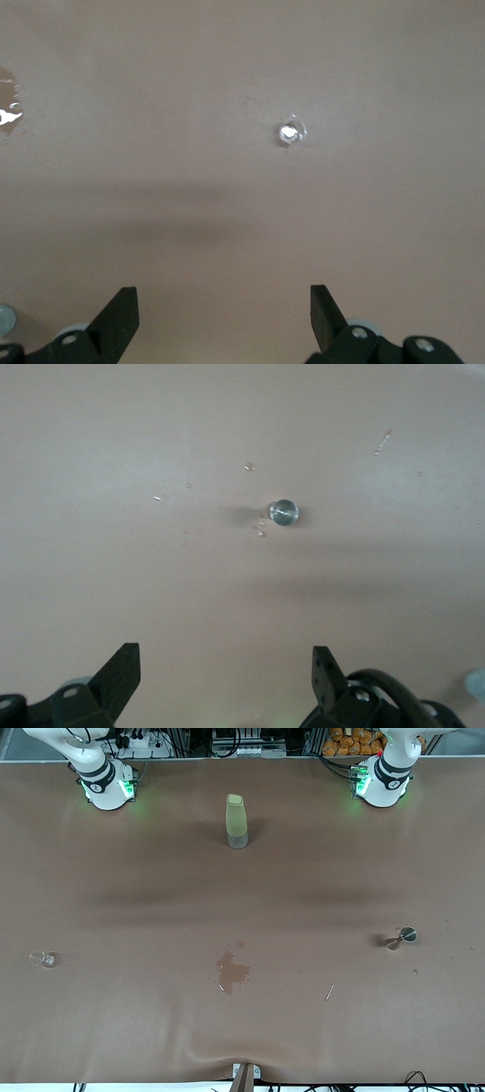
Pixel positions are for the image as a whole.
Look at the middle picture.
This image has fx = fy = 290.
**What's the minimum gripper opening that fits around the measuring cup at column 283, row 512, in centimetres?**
6.6 cm

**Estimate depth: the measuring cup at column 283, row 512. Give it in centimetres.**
63.6 cm

